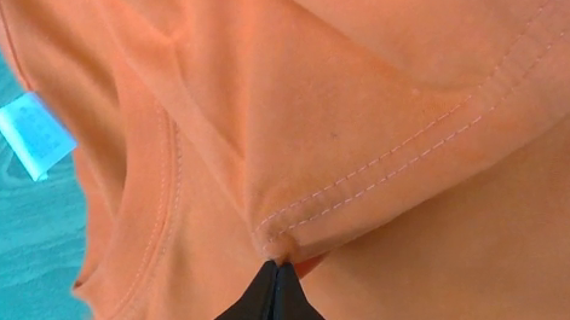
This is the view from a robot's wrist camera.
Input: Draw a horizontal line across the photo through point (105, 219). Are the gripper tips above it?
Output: No.
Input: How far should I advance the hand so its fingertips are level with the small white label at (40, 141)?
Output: Around 0.049 metres forward.
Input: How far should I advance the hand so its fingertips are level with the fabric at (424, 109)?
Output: Around 0.022 metres forward.
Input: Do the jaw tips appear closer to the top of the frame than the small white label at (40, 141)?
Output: No.
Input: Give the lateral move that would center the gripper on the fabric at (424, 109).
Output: That's 0.040 metres right.
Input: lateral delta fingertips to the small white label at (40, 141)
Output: My estimate is 0.089 metres left.
